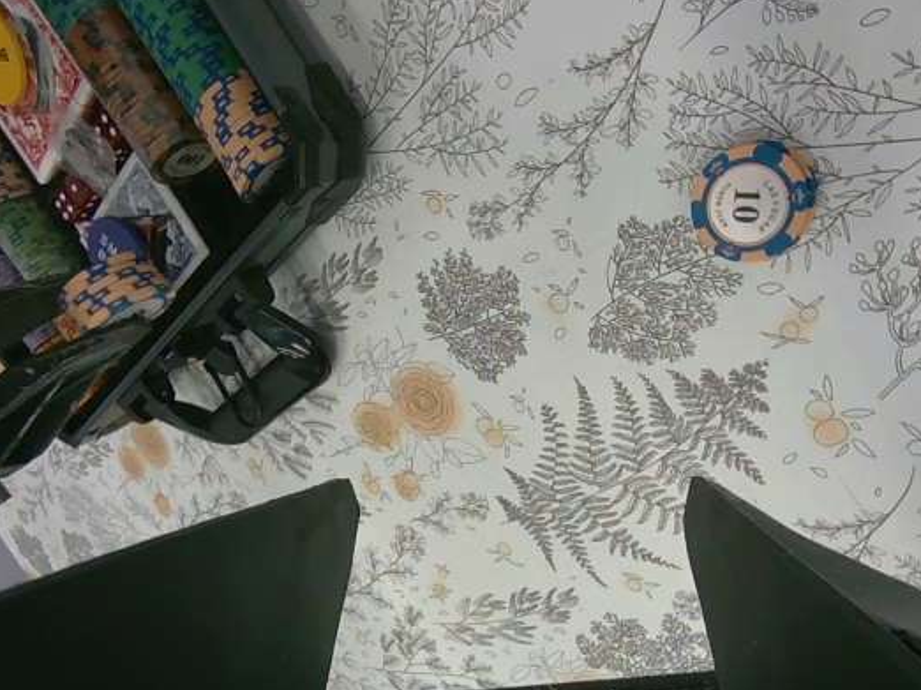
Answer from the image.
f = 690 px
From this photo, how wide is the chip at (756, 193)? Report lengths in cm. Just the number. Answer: 4.1
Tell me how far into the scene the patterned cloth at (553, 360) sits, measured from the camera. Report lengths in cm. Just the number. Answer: 31.3
